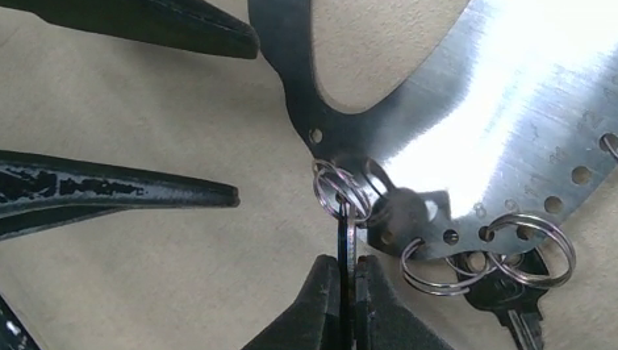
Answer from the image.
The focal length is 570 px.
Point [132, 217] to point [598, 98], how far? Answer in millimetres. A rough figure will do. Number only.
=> 159
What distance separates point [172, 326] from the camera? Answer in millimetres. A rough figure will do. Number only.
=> 211
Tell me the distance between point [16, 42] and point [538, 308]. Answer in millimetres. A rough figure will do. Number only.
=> 207
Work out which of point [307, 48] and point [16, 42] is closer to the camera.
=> point [307, 48]
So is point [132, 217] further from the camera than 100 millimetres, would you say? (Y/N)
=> Y
